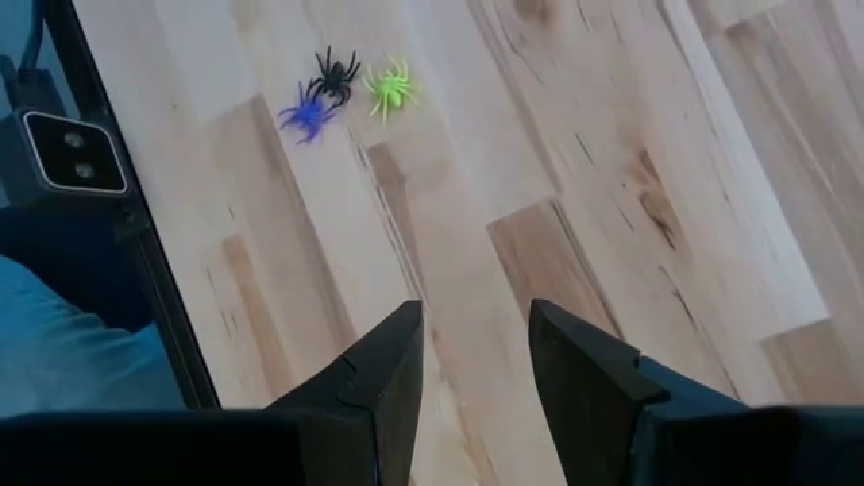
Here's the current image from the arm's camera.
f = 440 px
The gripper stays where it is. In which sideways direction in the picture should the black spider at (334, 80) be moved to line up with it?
right

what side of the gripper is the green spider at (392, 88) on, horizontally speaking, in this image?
left

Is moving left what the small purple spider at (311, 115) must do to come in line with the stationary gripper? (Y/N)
N

